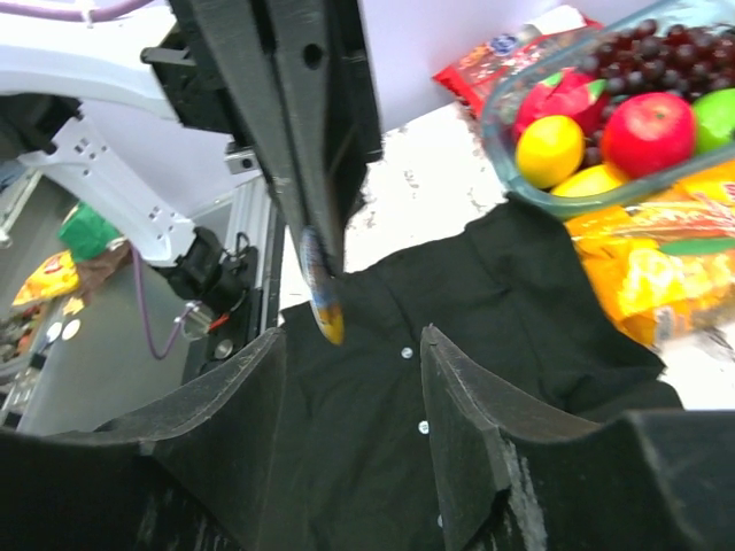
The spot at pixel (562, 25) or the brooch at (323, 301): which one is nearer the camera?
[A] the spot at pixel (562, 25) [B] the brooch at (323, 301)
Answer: [B]
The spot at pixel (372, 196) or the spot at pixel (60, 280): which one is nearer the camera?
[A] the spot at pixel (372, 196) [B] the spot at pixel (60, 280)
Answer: [A]
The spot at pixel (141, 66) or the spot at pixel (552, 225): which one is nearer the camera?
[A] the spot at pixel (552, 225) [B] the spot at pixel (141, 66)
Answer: [B]
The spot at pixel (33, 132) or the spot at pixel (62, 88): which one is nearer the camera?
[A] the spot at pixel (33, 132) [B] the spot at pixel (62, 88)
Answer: [B]
